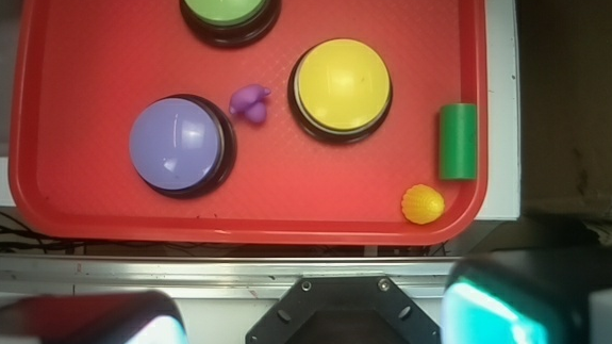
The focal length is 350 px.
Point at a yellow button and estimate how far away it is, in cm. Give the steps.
Position in the image: (340, 86)
Endpoints: (295, 85), (390, 85)
Size in the image = 390 - 295 = 95 px
True size ≈ 7.3 cm
Distance = focal length * true size / size in the image = 350 * 7.3 / 95 = 26.9 cm
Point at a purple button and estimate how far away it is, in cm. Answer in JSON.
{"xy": [181, 146], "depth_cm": 26.5}
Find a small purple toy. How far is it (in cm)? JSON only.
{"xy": [251, 103], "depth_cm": 27.2}
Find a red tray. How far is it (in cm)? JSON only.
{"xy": [36, 194], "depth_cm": 28.4}
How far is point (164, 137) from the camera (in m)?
0.265
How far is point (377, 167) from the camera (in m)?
0.301
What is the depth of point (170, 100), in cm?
27.0
